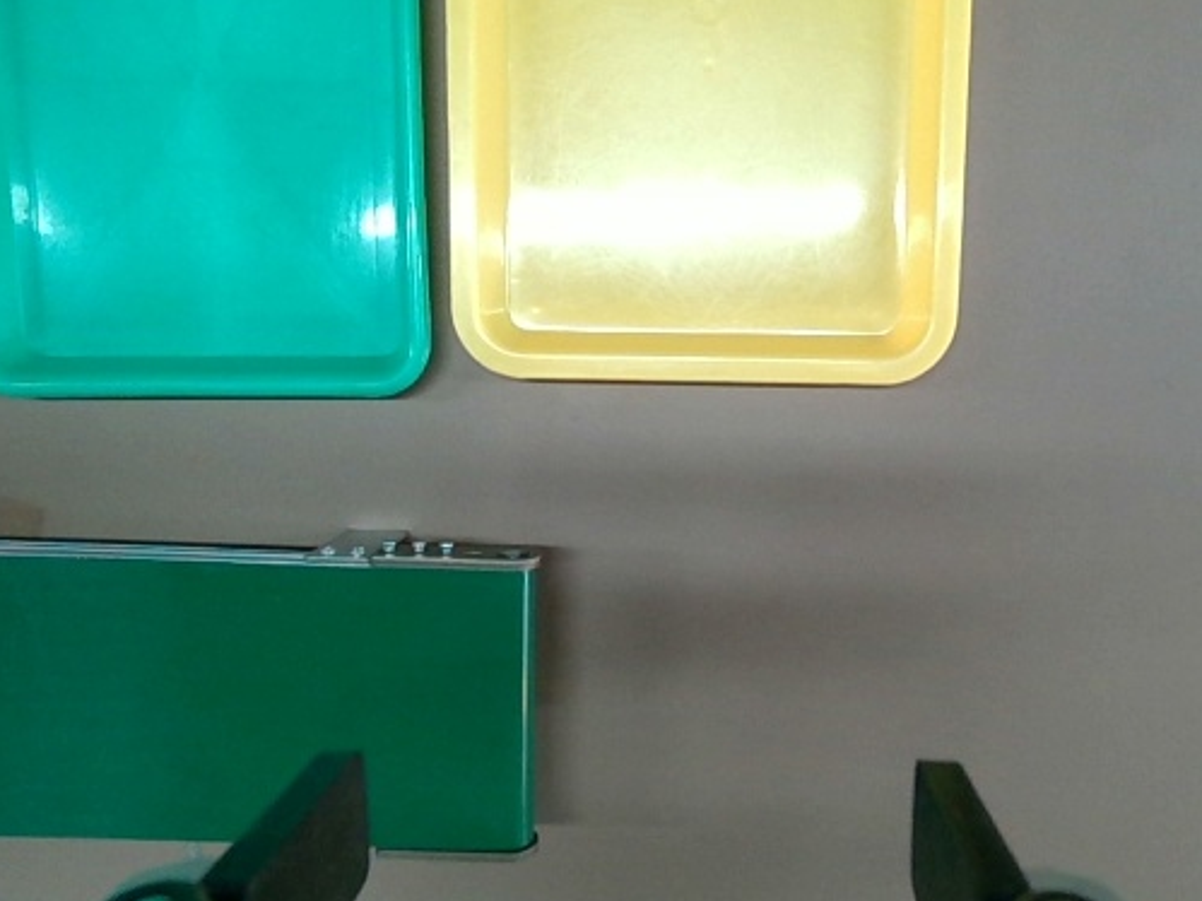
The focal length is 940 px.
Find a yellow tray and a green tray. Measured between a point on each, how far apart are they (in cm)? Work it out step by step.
Yellow tray: pixel (706, 78), depth ≈ 49.6 cm
Green tray: pixel (177, 46), depth ≈ 49.5 cm
Offset in the image plane ≈ 28.5 cm
Depth offset = 49.6 − 49.5 = 0.1 cm
Total distance = √(offset in the image plane² + depth offset²) = √(28.5² + 0.1²) = 28.5 cm
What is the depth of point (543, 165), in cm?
50.2
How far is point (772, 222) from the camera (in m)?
0.506
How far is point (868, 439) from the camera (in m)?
0.520
